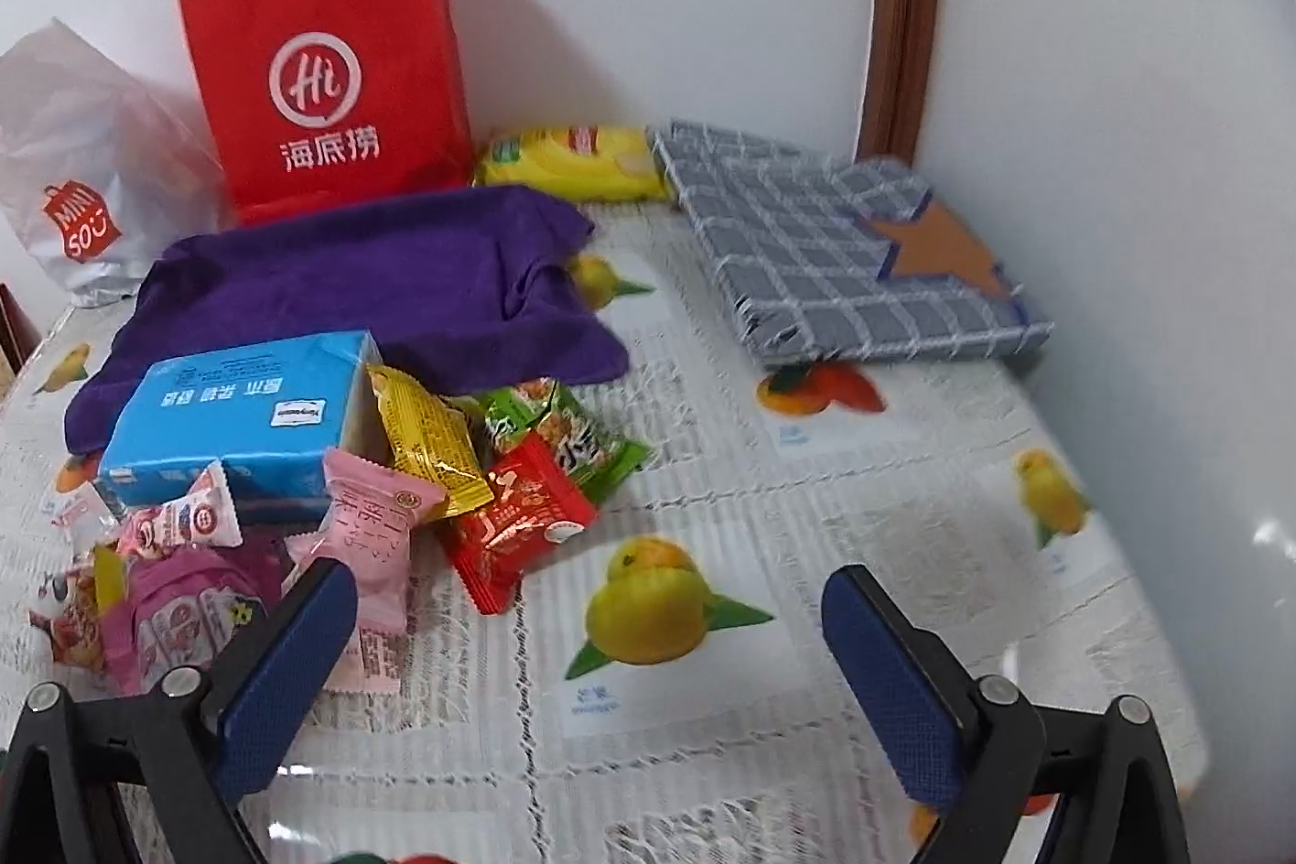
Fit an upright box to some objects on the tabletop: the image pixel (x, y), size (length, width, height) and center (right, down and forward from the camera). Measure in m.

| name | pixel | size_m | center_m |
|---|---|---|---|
| red snack packet | [535, 507] | [0.056, 0.046, 0.033] | [-0.057, 0.041, 0.230] |

